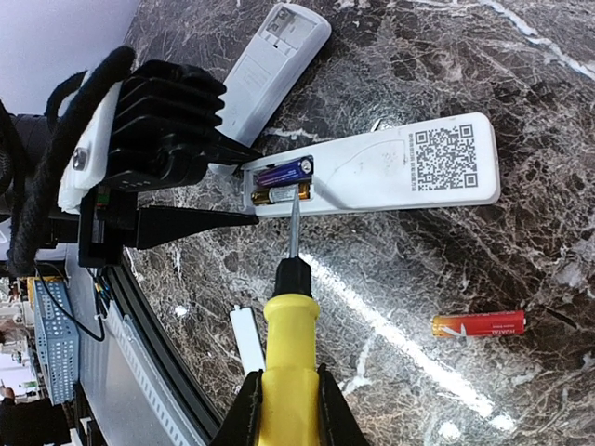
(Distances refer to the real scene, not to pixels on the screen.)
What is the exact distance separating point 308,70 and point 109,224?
0.498 feet

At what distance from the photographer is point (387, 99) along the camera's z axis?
0.516 feet

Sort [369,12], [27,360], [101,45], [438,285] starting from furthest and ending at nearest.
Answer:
[27,360], [101,45], [369,12], [438,285]

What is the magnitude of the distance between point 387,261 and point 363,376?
6.6 centimetres

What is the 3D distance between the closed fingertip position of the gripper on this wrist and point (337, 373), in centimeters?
9.0

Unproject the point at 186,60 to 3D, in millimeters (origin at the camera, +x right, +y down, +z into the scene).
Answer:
(-109, -173, 297)

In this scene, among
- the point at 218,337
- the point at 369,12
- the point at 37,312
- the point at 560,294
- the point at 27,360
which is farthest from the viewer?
the point at 27,360

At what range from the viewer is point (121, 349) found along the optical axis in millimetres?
382

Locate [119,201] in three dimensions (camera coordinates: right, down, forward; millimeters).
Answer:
(-78, -10, 132)

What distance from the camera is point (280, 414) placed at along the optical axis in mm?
66

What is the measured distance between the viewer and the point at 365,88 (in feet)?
0.54

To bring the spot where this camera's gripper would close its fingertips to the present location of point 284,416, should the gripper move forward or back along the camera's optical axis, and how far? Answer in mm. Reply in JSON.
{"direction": "back", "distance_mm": 28}

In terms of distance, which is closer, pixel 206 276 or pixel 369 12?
pixel 369 12

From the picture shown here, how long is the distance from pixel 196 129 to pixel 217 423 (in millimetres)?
271

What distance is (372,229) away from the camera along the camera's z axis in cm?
16.2

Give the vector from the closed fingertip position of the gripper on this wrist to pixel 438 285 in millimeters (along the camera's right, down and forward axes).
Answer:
(71, -22, 45)

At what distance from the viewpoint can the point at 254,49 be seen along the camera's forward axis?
0.20 metres

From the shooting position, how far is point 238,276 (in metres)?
0.23

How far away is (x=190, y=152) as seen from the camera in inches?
3.05

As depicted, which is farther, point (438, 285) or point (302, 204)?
point (302, 204)

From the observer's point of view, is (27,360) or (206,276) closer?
(206,276)

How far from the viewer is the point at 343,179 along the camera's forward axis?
147 mm

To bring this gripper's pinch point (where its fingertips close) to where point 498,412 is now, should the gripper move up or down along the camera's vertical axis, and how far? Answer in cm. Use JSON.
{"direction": "down", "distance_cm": 3.8}

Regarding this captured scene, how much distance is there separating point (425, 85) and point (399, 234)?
0.08 metres

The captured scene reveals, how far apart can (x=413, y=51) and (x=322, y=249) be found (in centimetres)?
12.4

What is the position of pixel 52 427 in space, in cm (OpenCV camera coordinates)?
(-176.5, 152.8, 157.9)

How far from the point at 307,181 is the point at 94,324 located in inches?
20.24
